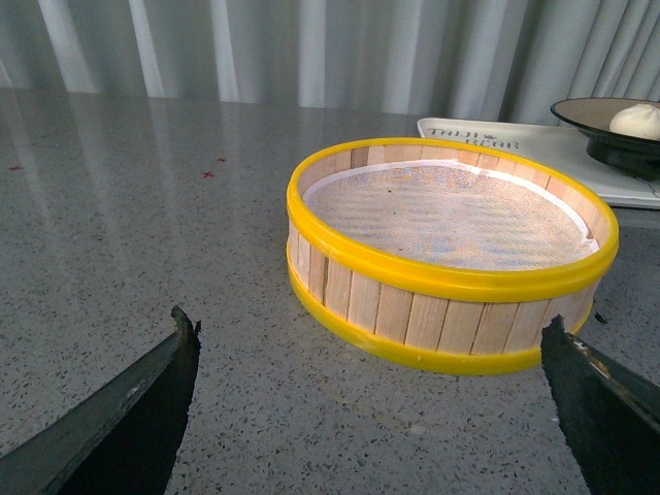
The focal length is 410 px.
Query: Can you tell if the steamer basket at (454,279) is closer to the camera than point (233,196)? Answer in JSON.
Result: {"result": true}
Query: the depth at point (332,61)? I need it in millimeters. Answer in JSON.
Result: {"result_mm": 704}
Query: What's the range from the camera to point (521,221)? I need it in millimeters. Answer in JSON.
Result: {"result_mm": 334}
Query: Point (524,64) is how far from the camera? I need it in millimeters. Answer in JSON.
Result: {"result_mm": 703}
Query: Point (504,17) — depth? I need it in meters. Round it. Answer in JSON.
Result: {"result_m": 0.64}
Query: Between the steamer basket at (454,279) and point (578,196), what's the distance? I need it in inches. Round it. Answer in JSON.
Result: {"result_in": 7}
